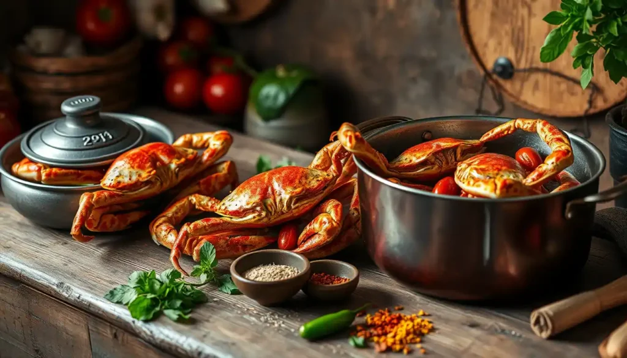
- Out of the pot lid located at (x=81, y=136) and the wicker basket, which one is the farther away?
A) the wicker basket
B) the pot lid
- A
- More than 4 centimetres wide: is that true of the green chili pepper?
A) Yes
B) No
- B
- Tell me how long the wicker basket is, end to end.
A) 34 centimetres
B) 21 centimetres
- B
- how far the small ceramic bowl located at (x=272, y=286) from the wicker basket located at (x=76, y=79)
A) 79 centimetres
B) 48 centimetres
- A
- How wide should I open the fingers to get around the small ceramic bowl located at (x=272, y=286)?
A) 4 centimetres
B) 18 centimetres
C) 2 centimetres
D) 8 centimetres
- D
